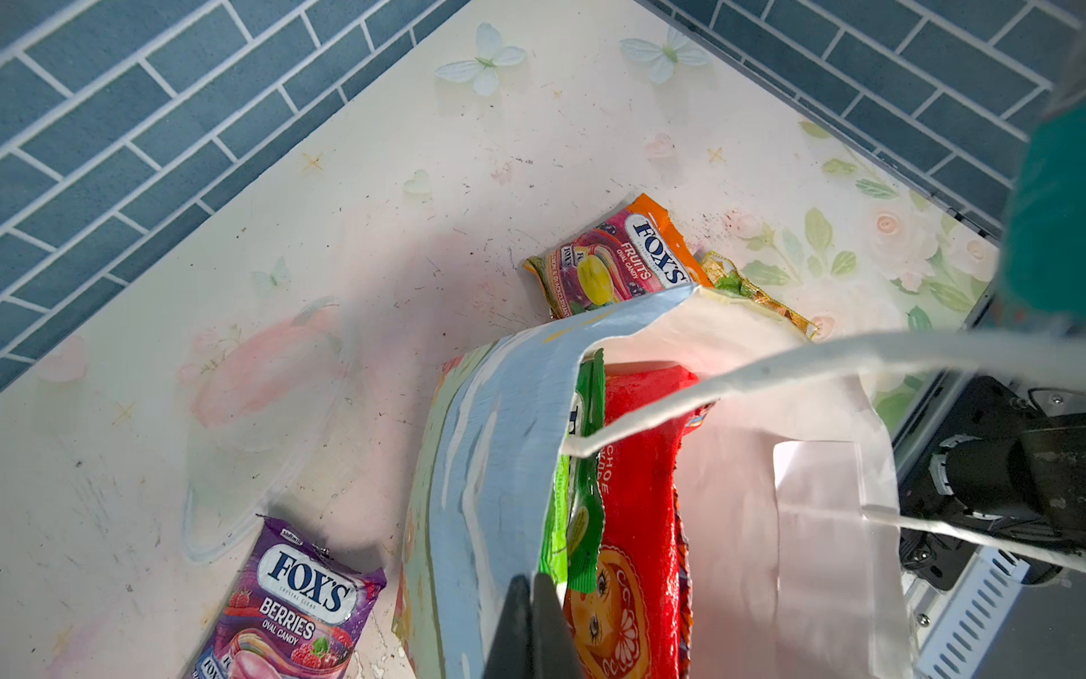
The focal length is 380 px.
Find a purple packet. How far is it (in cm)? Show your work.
Position in the image: (292, 618)
Endpoints: (230, 595), (351, 653)
Size in the image = √((351 - 230)² + (653 - 595)²) = 134 px
Real size ≈ 12.1 cm
Distance = focal length · real size / size in the image = 380 · 12.1 / 134 = 34.3 cm
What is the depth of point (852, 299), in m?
0.412
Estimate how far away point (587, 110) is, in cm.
47.1
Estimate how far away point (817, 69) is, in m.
0.481
